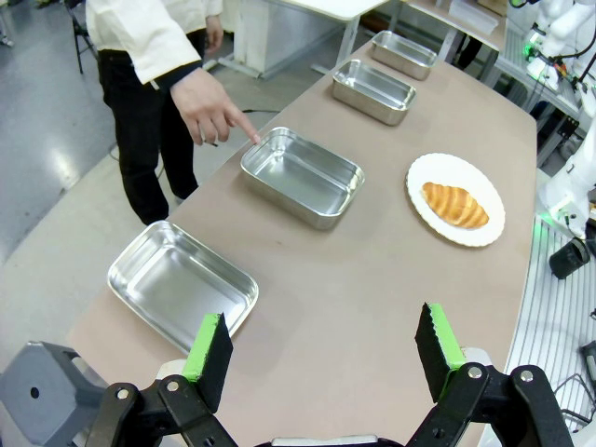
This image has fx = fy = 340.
the point at (268, 73) further from lens than the point at (316, 337)
1: Yes
2: No
Answer: 1
Pick the farther one: the point at (579, 317) or the point at (245, 90).
1: the point at (245, 90)
2: the point at (579, 317)
Answer: 1
Let me know the depth of the point at (419, 48).
1: 86.9 cm
2: 147.5 cm
Answer: 1
Need depth of the point at (415, 174) from the camera.
1: 44.1 cm
2: 62.8 cm
Answer: 2
How far is the point at (316, 337) located from the point at (245, 90)?
1: 344.9 cm
2: 199.9 cm
3: 115.8 cm
4: 595.1 cm
Answer: 2
What is the depth value of the point at (23, 189)?
1: 77.4 cm
2: 40.2 cm
3: 149.0 cm
4: 286.9 cm
Answer: 3
